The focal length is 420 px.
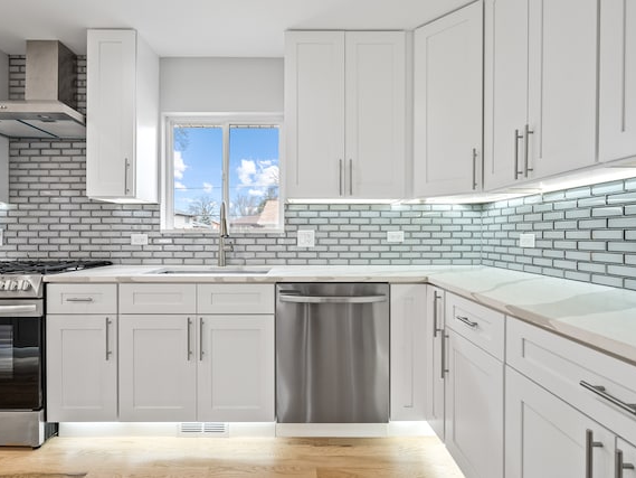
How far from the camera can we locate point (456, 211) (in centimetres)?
306

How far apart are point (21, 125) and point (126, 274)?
4.13 feet

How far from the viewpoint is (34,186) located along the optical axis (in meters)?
3.02

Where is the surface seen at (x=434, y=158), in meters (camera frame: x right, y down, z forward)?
(0.70, -0.49, 2.56)

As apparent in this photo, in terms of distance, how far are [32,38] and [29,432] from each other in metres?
2.48

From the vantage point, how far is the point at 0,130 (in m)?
2.81

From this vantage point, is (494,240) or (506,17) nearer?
(506,17)

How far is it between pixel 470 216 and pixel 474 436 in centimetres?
169

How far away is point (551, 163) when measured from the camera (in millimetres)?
1645

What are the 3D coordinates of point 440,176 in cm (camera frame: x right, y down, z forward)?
(73, -37, 252)

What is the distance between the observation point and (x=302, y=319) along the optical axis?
2.43 meters

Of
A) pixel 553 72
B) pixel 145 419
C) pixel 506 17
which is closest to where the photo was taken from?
pixel 553 72

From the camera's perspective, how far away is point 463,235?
3061 millimetres

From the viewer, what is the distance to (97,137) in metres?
2.68

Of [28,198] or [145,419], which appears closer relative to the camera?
[145,419]

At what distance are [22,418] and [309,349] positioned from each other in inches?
65.8

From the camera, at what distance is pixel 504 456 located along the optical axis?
4.92ft

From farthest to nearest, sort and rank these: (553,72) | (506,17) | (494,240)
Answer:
(494,240)
(506,17)
(553,72)

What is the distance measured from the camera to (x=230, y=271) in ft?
9.66

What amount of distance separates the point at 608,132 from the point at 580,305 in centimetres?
56

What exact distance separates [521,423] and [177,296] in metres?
1.84

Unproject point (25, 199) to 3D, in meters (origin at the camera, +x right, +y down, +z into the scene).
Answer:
(-2.13, -0.29, 3.01)

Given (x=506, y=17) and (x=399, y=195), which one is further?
(x=399, y=195)
